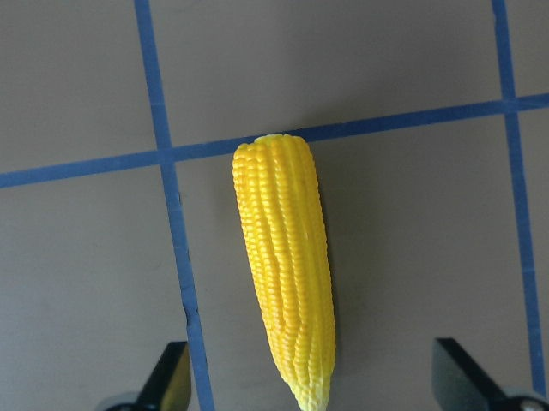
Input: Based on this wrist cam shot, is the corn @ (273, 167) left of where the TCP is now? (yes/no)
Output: yes
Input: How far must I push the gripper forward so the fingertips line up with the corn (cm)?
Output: Still 7.4 cm.
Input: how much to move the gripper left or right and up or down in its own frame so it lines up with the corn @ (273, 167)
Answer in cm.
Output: Go 1.5 cm to the left and 7.3 cm up.
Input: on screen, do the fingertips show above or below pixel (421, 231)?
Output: In the 2D image, the fingertips are below pixel (421, 231).
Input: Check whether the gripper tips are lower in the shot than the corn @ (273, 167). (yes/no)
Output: Yes.
